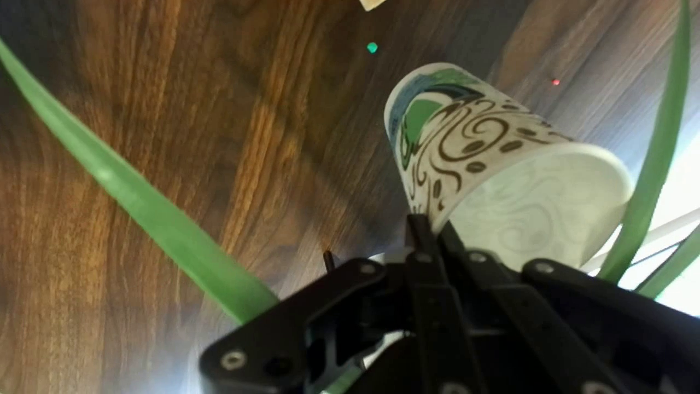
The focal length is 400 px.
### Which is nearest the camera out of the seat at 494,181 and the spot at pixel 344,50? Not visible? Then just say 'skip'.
skip

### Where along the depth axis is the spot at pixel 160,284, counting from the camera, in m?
About 0.326 meters

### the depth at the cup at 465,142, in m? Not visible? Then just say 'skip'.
About 0.158 meters

